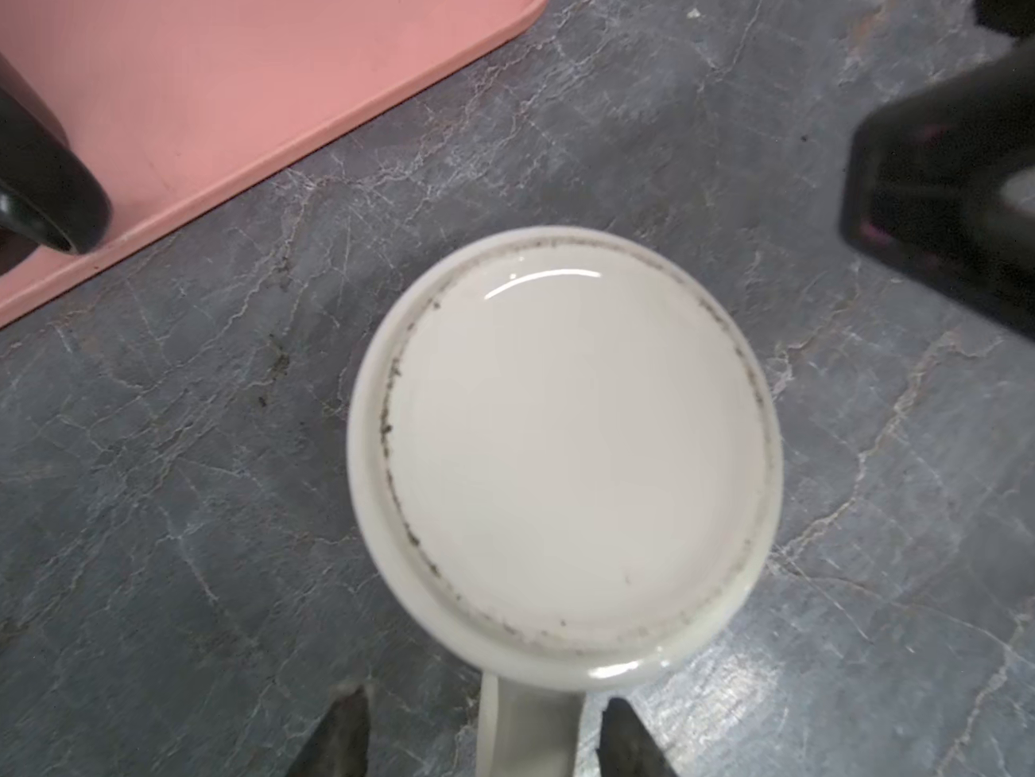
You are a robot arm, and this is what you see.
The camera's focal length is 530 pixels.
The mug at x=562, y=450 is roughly 2.9 in across.
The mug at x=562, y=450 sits 3.6 in from the camera.
